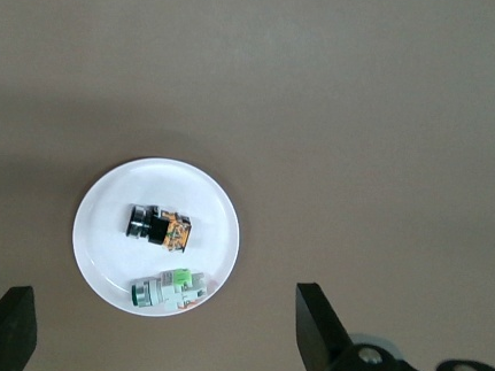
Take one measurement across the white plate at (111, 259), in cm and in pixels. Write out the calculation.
True size ≈ 18.4 cm
Edge pixels: (72, 237), (238, 237)
Apparent size = 238 − 72 = 166 px
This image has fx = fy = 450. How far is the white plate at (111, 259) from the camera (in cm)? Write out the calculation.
Distance from the camera = focal length × true size ÷ apparent size = 450 × 18.4 ÷ 166 = 49.9 cm
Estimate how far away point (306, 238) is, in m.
0.518
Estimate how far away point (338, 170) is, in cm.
50.7
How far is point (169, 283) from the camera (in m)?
0.487
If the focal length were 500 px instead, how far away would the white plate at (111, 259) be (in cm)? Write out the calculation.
Distance from the camera = focal length × true size ÷ apparent size = 500 × 18.4 ÷ 166 = 55.4 cm
